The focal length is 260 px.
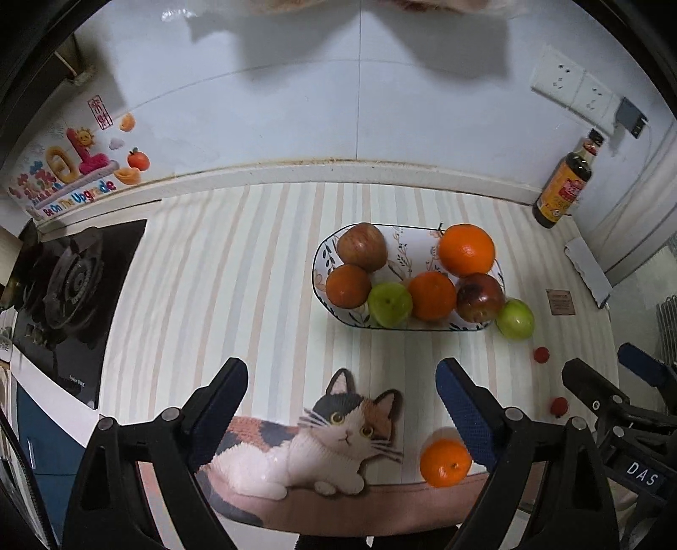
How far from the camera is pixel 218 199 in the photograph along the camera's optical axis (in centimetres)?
44.0

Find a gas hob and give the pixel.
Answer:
(70,291)

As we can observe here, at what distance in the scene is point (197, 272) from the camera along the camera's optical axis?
0.374 m

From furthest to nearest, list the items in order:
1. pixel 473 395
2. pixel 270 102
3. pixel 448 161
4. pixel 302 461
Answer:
pixel 448 161 → pixel 270 102 → pixel 302 461 → pixel 473 395

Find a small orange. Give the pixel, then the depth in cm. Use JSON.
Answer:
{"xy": [444, 462], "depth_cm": 21.7}

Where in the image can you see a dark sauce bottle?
[565, 183]

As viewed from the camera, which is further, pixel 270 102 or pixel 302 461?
pixel 270 102

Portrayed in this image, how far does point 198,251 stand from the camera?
1.282 feet

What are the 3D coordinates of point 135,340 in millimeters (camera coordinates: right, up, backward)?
(-337, -87, -322)

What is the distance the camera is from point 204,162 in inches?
15.93

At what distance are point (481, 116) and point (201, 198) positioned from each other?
53.1cm

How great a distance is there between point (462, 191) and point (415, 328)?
31.1 centimetres

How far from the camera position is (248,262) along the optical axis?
0.379m

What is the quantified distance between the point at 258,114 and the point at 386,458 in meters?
0.514

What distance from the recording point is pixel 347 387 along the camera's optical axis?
0.989 ft

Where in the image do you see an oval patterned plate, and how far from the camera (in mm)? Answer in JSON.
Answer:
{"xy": [403, 241], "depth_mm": 374}

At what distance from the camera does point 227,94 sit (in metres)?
0.283

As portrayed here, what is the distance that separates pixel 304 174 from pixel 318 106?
0.136 meters

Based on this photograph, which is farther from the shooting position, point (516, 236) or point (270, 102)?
point (516, 236)

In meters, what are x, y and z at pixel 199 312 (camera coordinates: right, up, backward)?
(-0.208, -0.037, -0.345)

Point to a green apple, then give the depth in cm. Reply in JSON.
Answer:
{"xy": [389, 304], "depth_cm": 27.8}

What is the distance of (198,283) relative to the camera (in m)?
0.366
